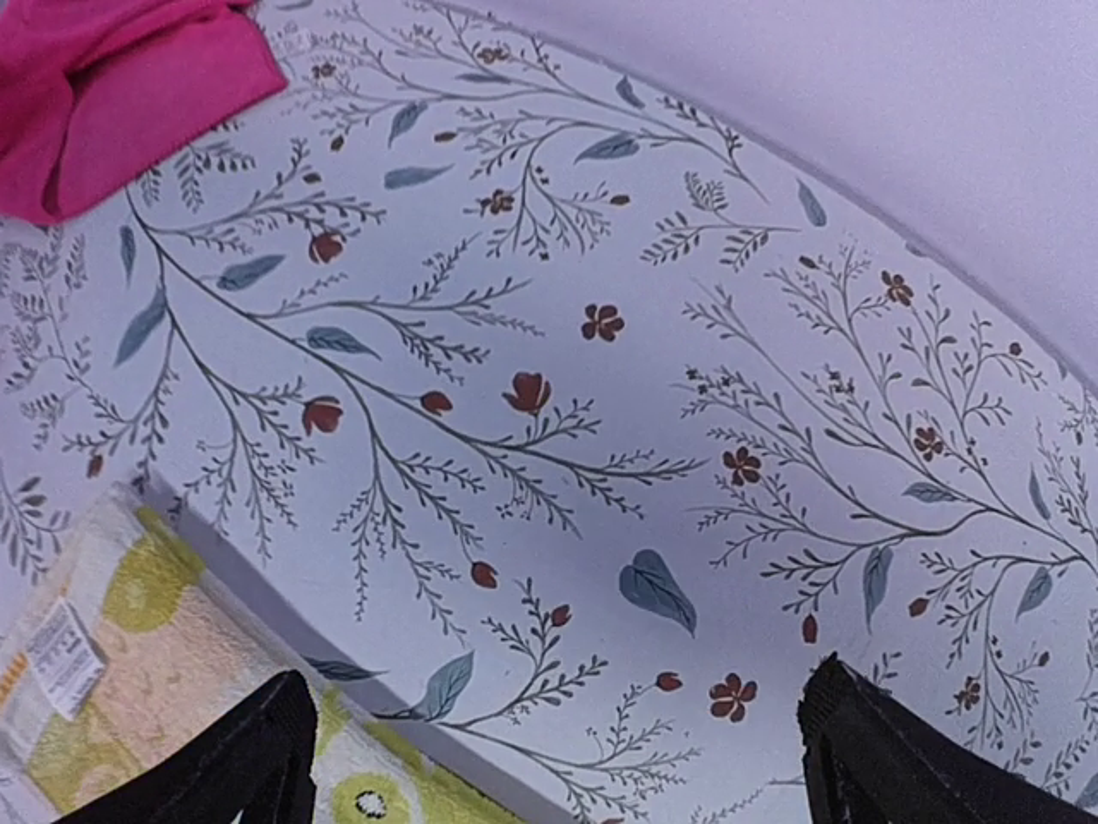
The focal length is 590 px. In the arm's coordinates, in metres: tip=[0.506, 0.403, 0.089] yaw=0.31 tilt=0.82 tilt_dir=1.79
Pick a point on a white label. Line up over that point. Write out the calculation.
White label: at (78, 665)
Where the gripper would land: (532, 672)
Gap right in the image ≈ -0.163 m
Gap up in the image ≈ -0.014 m
Image right, in the arm's axes = (cos(yaw), sin(yaw)) = (cos(0.31), sin(0.31)) = (0.952, 0.305)
Image up, in the arm's axes = (-sin(yaw), cos(yaw)) = (-0.305, 0.952)
Move = gap right × image right + gap up × image up = -0.163 × (0.952, 0.305) + (-0.014) × (-0.305, 0.952) = (-0.151, -0.063) m
New position = tip + move = (0.506, 0.403) + (-0.151, -0.063) = (0.355, 0.340) m
Length of the move = √((-0.151)² + (-0.063)²) = 0.164 m
Lined up before the move (within 0.02 m)? 0.164 ≥ 0.02, so no
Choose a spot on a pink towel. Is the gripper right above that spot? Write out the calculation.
Pink towel: at (112, 84)
Where the gripper would land: (532, 672)
Gap right in the image ≈ -0.268 m
Gap up in the image ≈ 0.302 m
Image right, in the arm's axes = (cos(yaw), sin(yaw)) = (cos(0.31), sin(0.31)) = (0.952, 0.305)
Image up, in the arm's axes = (-sin(yaw), cos(yaw)) = (-0.305, 0.952)
Move = gap right × image right + gap up × image up = -0.268 × (0.952, 0.305) + 0.302 × (-0.305, 0.952) = (-0.347, 0.206) m
New position = tip + move = (0.506, 0.403) + (-0.347, 0.206) = (0.159, 0.609) m
Length of the move = √((-0.347)² + 0.206²) = 0.404 m
Lined up (within 0.02 m)? 0.404 ≥ 0.02, so no
